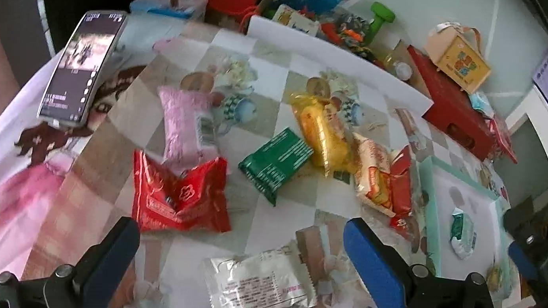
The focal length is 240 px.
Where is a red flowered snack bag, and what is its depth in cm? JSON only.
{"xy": [191, 200], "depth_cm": 16.5}
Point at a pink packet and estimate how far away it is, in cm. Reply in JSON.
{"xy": [189, 126], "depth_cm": 21.7}
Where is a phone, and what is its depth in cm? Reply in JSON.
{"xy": [75, 81], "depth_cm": 22.7}
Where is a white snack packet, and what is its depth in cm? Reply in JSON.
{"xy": [270, 280], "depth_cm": 17.3}
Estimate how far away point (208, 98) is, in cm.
25.1
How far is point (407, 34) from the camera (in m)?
0.536
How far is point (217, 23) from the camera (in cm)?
51.4
